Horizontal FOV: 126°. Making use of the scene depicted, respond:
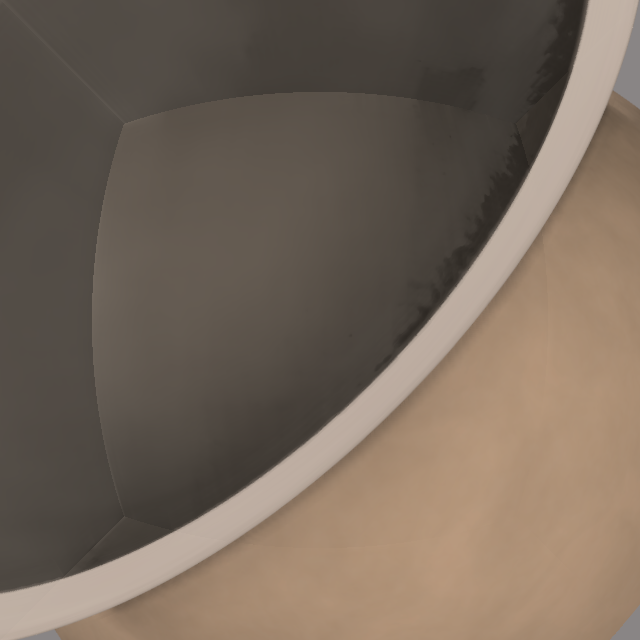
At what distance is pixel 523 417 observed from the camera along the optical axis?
0.57 metres

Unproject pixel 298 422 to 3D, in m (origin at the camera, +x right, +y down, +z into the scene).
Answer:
(-0.031, 0.149, 0.404)

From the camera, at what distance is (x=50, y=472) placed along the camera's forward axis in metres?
0.10

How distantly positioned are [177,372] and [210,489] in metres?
0.32

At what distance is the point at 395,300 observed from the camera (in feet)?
1.03

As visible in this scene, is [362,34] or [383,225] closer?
[362,34]

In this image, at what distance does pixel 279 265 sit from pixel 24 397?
0.13 meters

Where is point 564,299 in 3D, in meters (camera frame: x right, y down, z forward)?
(0.730, -0.061, 0.650)

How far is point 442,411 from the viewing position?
24.65 inches

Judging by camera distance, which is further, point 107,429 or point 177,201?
point 107,429

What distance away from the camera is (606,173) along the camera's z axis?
779 mm

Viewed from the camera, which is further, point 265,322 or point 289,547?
point 289,547

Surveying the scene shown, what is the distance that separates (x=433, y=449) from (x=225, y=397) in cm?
58.1

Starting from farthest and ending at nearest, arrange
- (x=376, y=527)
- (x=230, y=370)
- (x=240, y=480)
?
(x=376, y=527)
(x=240, y=480)
(x=230, y=370)

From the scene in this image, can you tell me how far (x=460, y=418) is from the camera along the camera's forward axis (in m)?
0.61

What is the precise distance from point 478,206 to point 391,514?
2.117ft

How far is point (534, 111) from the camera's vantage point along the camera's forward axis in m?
0.23

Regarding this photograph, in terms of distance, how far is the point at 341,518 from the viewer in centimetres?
57.4

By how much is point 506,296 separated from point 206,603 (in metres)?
1.24

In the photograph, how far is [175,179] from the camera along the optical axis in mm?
71

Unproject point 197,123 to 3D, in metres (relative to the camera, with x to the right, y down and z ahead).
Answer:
(-0.034, -0.055, 0.063)

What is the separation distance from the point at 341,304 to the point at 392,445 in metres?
0.53

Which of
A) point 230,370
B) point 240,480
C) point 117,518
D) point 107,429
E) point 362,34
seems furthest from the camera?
point 240,480
